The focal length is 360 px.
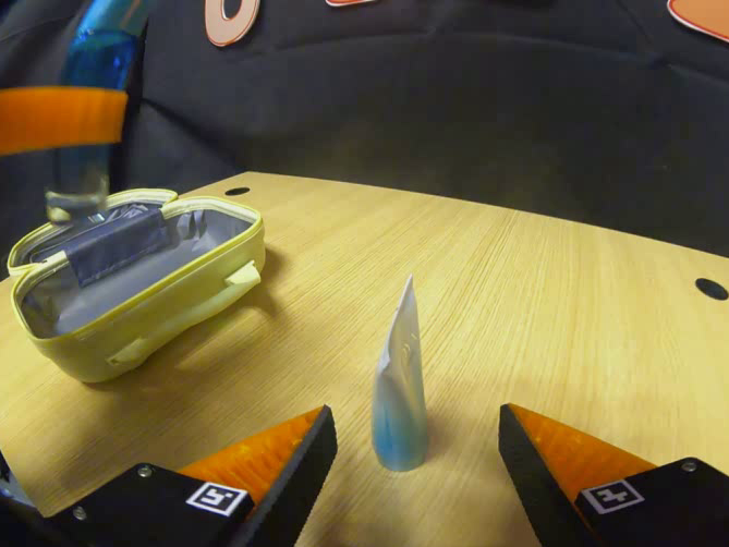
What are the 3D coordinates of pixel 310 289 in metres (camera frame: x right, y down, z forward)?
(-0.056, 0.018, 0.355)

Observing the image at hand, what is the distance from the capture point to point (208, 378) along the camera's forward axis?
25.0 centimetres

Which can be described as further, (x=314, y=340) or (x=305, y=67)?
(x=305, y=67)

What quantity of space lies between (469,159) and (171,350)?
0.48 meters

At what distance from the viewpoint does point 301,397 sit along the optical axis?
0.763 ft

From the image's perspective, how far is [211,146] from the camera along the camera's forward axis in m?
0.76

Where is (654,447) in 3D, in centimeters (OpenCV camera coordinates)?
(18.4, 13.7, 14.2)

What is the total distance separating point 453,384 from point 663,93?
46.1cm

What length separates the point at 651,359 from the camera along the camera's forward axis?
0.21 meters

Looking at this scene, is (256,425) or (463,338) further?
(463,338)

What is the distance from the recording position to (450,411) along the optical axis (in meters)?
0.21

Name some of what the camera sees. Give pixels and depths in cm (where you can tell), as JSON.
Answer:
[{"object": "wooden table", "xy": [585, 296], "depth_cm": 29.9}, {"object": "tube", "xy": [399, 384]}]

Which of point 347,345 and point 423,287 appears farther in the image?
point 423,287

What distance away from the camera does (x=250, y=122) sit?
2.157ft

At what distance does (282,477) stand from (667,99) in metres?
0.54

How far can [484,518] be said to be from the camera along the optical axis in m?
0.14

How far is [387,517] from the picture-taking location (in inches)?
5.80

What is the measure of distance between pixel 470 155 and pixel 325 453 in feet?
1.61
